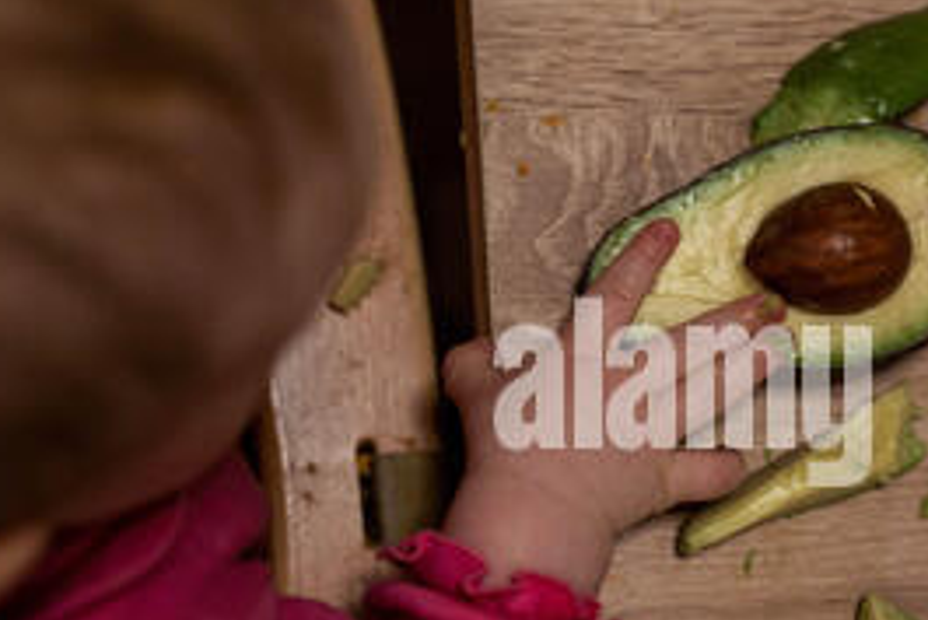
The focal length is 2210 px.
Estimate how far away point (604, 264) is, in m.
0.573
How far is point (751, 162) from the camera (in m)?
0.576
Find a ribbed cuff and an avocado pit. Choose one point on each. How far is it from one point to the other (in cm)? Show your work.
Ribbed cuff: pixel (513, 597), depth ~ 54.3 cm
Avocado pit: pixel (831, 250), depth ~ 55.9 cm
Difference across the image ~ 11.7 cm
Depth difference = 55.9 - 54.3 = 1.6 cm
Straight-line distance = sqrt(difference across the image**2 + depth difference**2) = sqrt(11.7**2 + 1.6**2) = 11.8 cm
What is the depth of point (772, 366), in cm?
57.4
